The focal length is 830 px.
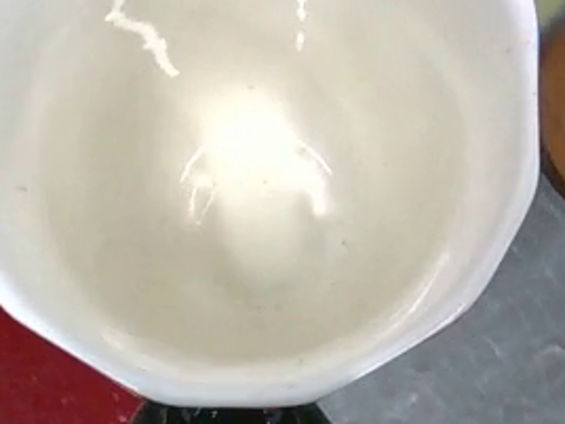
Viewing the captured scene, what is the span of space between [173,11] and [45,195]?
0.03 meters

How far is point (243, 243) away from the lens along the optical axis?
0.423ft

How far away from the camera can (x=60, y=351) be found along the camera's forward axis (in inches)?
12.71

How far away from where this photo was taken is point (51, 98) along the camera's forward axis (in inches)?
4.66

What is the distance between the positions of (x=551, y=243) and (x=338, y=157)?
24.7 centimetres

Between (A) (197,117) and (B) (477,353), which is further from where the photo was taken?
(B) (477,353)

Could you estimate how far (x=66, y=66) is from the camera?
0.12 metres

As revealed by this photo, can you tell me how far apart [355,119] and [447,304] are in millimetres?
35

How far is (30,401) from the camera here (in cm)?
31.6

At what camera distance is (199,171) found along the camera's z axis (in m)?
0.13

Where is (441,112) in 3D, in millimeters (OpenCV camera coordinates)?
(23, -14, 122)

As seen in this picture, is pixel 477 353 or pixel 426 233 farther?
pixel 477 353

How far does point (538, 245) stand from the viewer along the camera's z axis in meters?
0.35

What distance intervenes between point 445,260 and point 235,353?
1.26 inches

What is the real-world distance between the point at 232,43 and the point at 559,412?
0.26 metres

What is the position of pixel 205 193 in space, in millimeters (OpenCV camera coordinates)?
(-12, -3, 130)

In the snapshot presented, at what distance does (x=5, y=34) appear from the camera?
0.11m

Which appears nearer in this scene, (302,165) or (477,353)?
(302,165)

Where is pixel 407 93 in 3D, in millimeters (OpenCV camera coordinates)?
(18, -17, 125)

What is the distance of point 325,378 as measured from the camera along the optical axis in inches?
4.22
